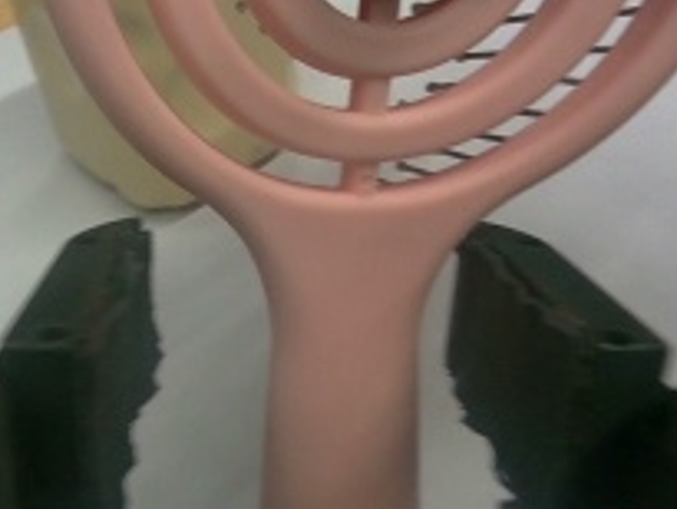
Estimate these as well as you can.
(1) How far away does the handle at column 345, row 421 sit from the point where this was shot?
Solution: Around 9.1 centimetres.
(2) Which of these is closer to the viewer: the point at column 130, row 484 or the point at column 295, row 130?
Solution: The point at column 295, row 130.
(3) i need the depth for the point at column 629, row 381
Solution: Around 8.0 centimetres.
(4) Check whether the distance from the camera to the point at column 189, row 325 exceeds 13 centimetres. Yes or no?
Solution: Yes.
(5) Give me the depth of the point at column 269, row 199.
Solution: Around 8.3 centimetres.
